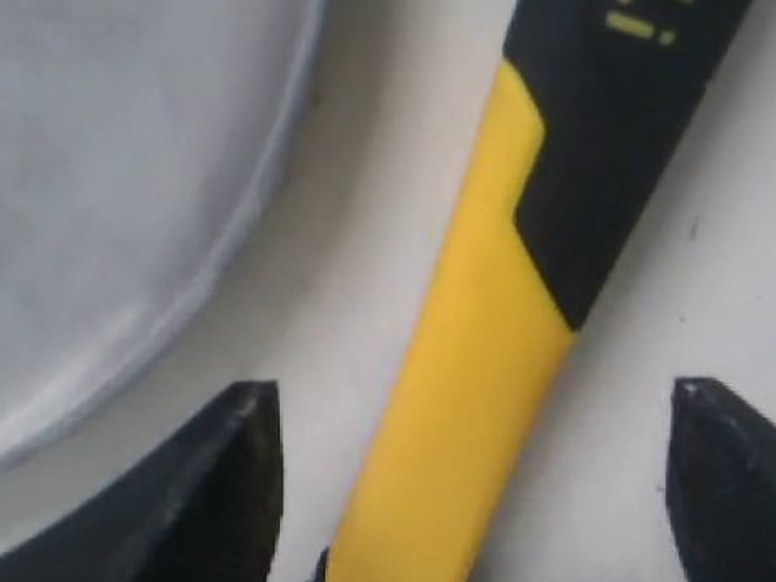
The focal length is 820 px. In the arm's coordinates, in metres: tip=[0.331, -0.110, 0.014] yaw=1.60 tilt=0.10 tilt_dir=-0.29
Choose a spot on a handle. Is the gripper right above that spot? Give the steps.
Handle: at (473, 341)
Going straight down, the gripper lands at: (481, 362)
Gap right in the image ≈ -0.001 m
Gap up in the image ≈ 0.004 m
Image right, in the arm's axes = (cos(yaw), sin(yaw)) = (cos(1.60), sin(1.60)) = (-0.029, 1.000)
Image up, in the arm's axes = (-sin(yaw), cos(yaw)) = (-1.000, -0.029)
Move = gap right * image right + gap up * image up = -0.001 * (-0.029, 1.000) + 0.004 * (-1.000, -0.029) = (-0.004, -0.001) m
Goal = tip + move = (0.331, -0.110) + (-0.004, -0.001) = (0.327, -0.111) m
Length of the move = sqrt((-0.004)^2 + (-0.001)^2) = 0.004 m
Lined up (within 0.02 m)? 0.004 < 0.02, so yes
